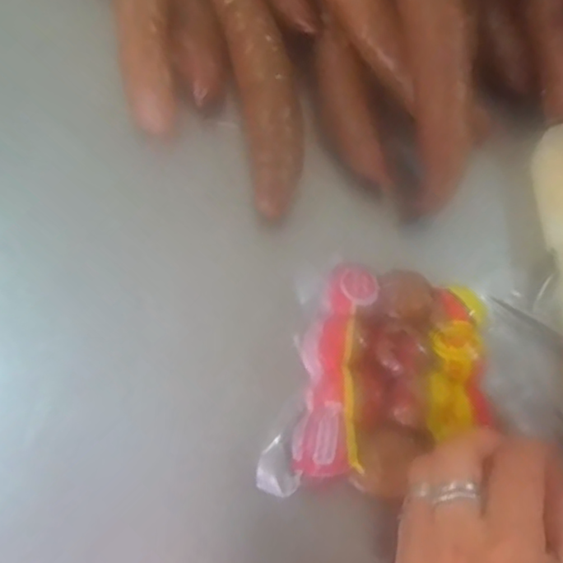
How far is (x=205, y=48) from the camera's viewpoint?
1.281 feet

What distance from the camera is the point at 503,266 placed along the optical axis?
0.365m

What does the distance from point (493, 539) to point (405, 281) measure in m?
0.139

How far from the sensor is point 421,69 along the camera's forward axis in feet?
1.186

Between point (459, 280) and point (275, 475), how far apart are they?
154mm

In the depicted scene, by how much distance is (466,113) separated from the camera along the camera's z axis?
0.353 metres

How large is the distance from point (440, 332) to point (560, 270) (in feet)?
0.288

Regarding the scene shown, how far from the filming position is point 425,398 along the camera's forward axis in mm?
314

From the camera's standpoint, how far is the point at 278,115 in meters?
0.371

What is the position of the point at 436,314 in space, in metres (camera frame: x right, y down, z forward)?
(0.081, 0.017, 0.330)

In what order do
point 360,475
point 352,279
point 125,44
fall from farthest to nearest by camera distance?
point 125,44 → point 352,279 → point 360,475

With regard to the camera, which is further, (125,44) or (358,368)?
(125,44)

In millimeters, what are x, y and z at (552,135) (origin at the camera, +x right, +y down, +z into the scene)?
(165, -89, 384)

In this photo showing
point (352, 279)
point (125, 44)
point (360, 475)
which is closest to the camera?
point (360, 475)

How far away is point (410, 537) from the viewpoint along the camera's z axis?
0.896 feet

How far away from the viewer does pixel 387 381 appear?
1.040ft

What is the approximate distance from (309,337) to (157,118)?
0.159m

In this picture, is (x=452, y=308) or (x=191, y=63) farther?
(x=191, y=63)

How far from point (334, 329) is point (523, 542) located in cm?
13.4

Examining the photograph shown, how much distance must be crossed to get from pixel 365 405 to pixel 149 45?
235 millimetres

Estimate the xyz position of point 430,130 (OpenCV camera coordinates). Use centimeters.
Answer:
(8.4, -8.5, 36.1)

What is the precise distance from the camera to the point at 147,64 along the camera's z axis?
37.4 centimetres

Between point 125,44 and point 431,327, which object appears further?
point 125,44
